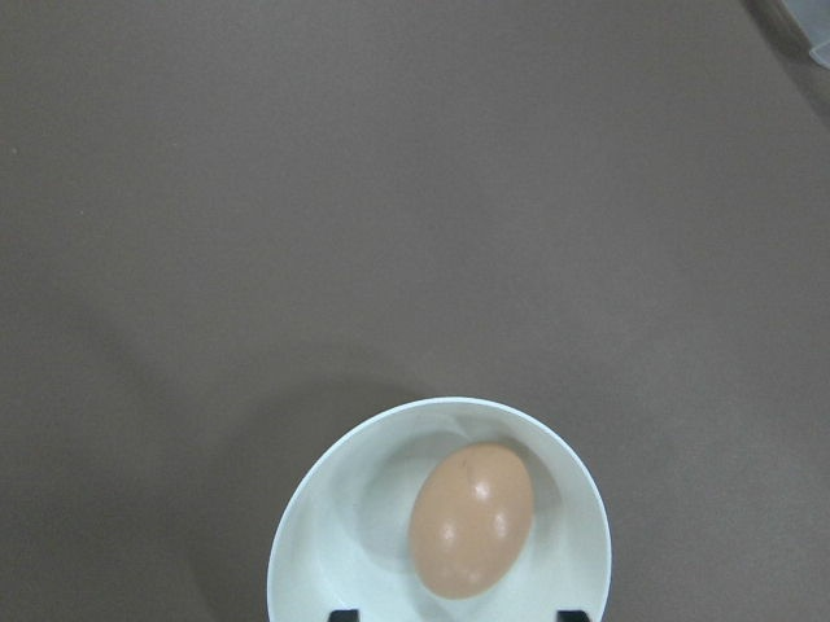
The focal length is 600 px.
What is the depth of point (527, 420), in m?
0.205
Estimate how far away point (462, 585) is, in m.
0.215
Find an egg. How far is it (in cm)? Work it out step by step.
Location: (471, 518)
Edges: (436, 594), (504, 445)
Size in the image = √((504 − 436)² + (594 − 445)²) = 164 px
Actual size ≈ 5.8 cm
Distance = focal length × actual size / size in the image = 600 × 5.8 / 164 = 21.2 cm
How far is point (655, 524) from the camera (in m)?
0.268
